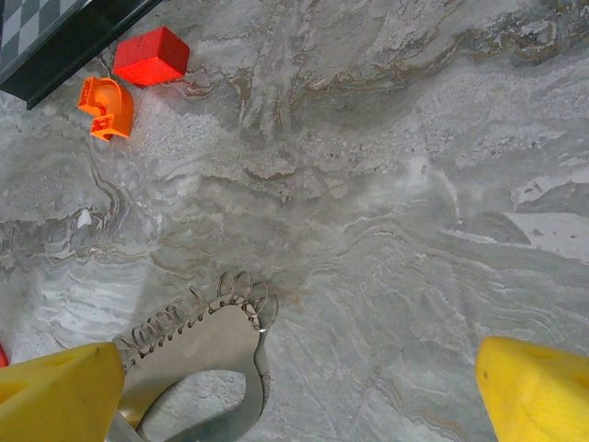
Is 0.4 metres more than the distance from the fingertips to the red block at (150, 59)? yes
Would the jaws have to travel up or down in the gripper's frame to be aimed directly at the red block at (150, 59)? up
